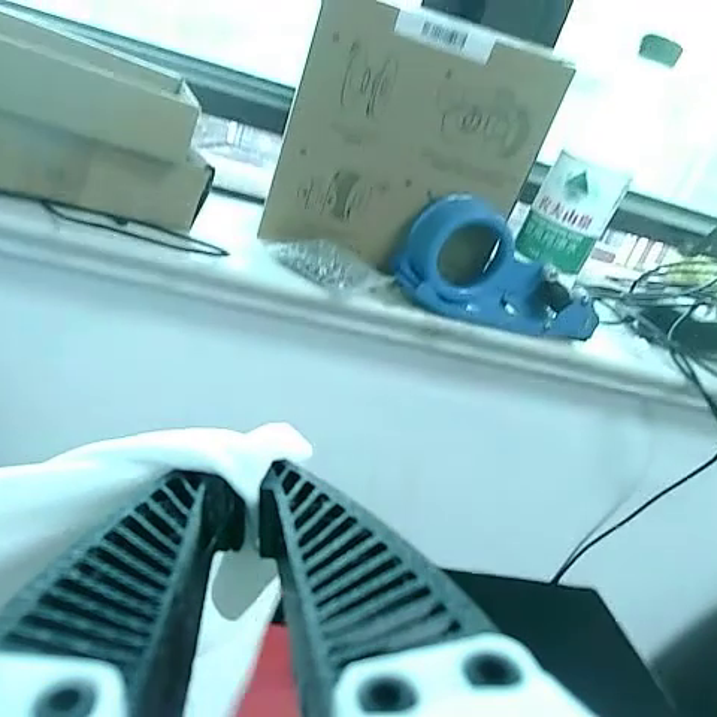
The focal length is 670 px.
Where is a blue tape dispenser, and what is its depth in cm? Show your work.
Position in the image: (457, 268)
Edge pixels: (414, 219), (543, 335)
Apparent size = √((543 - 414)² + (335 - 219)²) = 173 px
Actual size ≈ 14.4 cm
Distance from the camera = focal length × actual size / apparent size = 670 × 14.4 / 173 = 55.8 cm
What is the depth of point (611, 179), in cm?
56.9
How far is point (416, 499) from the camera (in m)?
0.623
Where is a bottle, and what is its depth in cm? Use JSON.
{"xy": [614, 142], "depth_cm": 56.0}
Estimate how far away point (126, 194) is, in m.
0.506
